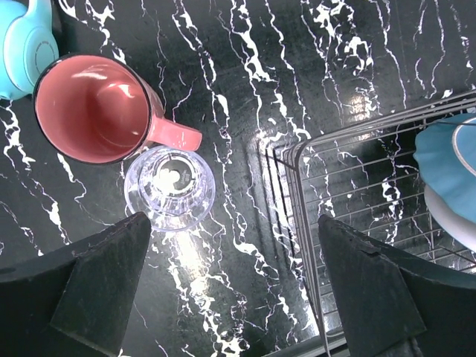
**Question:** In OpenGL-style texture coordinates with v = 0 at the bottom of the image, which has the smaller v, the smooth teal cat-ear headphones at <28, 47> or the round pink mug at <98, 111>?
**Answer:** The round pink mug

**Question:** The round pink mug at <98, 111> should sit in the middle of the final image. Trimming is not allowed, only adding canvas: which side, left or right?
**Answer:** Left

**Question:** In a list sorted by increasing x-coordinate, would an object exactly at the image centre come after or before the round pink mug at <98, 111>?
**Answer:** After

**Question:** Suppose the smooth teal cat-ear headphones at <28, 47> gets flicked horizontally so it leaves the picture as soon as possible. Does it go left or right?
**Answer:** Left

